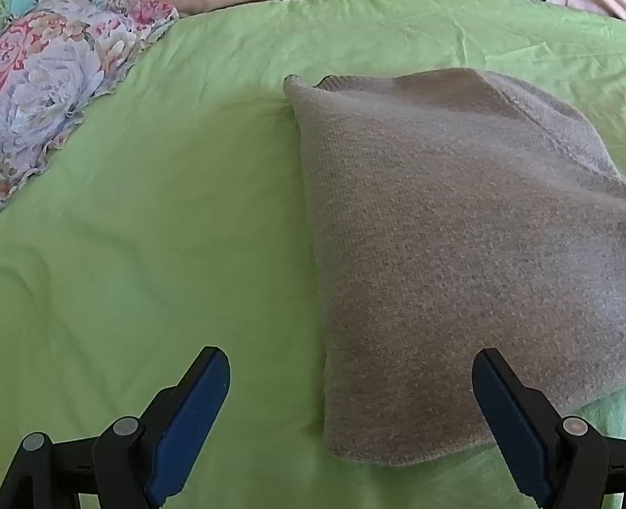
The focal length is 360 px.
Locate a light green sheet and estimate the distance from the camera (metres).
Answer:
(135, 270), 0.236 metres

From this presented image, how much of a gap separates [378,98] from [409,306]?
0.200 meters

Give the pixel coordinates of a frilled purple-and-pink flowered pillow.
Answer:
(28, 93)

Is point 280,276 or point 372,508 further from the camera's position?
point 280,276

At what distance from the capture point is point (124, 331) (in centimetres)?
20.6

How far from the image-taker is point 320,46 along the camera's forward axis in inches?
15.69

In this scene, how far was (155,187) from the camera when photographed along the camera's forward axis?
0.959 ft

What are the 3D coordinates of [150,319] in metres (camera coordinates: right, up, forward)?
(-0.102, -0.040, 0.210)

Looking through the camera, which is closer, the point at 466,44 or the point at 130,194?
the point at 130,194

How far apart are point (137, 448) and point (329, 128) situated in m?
0.192

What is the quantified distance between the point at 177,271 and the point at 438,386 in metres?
0.174

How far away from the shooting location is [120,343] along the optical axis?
0.660ft

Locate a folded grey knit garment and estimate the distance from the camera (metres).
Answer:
(464, 241), 0.154 metres

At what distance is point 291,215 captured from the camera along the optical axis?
245 millimetres

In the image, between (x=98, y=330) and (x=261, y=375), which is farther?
(x=98, y=330)

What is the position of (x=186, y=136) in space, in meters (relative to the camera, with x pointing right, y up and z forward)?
(-0.126, 0.115, 0.332)

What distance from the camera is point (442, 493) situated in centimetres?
13.4

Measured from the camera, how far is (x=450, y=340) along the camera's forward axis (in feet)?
0.457

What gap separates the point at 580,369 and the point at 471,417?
0.058 metres

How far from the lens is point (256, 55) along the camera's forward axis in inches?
15.83
